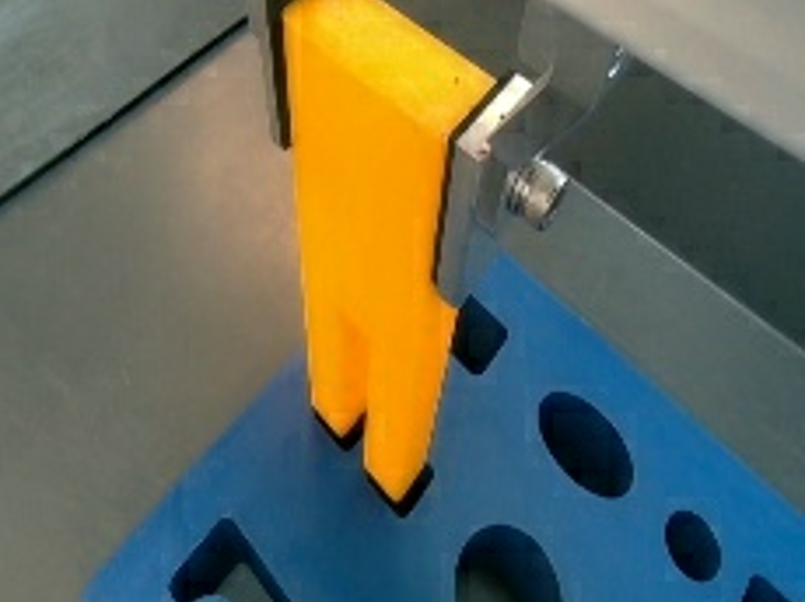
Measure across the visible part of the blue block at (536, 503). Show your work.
Actual span ≈ 26.5 cm
Edge pixels: (162, 503), (782, 503)
Apparent span = 782 − 162 = 620 px
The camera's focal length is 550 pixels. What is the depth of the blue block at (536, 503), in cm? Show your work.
Distance = focal length × actual span ÷ apparent span = 550 × 26.5 ÷ 620 = 23.5 cm
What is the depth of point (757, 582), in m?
0.22
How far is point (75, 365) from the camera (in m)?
0.31
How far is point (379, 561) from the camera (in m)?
0.22
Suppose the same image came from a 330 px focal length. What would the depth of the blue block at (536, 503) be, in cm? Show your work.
Distance = focal length × actual span ÷ apparent span = 330 × 26.5 ÷ 620 = 14.1 cm
